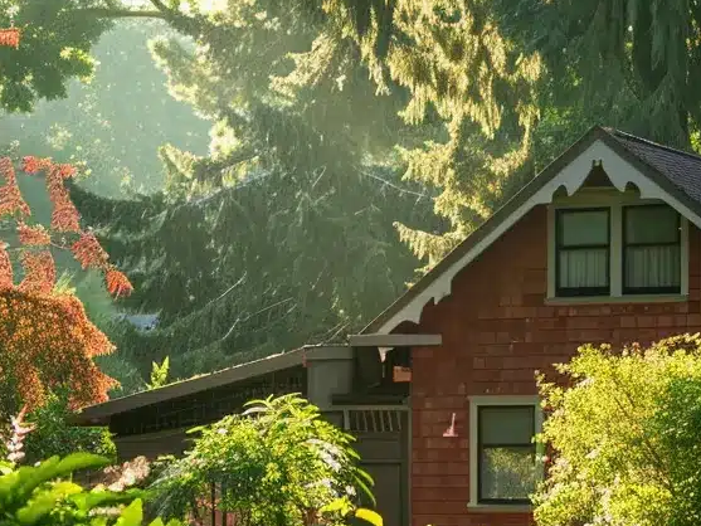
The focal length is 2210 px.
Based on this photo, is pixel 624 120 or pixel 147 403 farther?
pixel 624 120

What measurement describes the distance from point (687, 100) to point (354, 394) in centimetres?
1061

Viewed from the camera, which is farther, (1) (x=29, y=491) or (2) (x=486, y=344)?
(2) (x=486, y=344)

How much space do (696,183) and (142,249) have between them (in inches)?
1133

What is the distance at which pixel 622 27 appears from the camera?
118 feet

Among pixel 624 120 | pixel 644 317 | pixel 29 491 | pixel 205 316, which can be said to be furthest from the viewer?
pixel 205 316

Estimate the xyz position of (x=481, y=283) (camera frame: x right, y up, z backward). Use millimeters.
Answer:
(1618, -257, -27288)

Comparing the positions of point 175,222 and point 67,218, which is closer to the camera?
point 67,218

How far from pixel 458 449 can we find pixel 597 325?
2.34 metres

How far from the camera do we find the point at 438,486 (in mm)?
27515

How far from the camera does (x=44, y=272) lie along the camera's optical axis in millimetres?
28506

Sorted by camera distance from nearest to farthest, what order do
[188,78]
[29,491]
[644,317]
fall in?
[29,491], [644,317], [188,78]

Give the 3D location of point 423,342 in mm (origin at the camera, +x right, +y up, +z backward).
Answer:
(905, -990, -27351)

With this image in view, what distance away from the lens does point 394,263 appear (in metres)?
52.2

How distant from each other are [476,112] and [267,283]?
14608mm

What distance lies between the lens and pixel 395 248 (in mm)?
52247

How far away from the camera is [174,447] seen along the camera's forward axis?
27.9 meters

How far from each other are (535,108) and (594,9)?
13.7ft

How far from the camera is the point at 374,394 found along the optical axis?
28.5 meters

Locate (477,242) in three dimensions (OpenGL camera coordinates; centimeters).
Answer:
(154, 25, -2681)

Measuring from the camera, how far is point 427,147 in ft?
158

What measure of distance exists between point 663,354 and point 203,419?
10702mm

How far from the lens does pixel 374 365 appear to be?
2901 centimetres
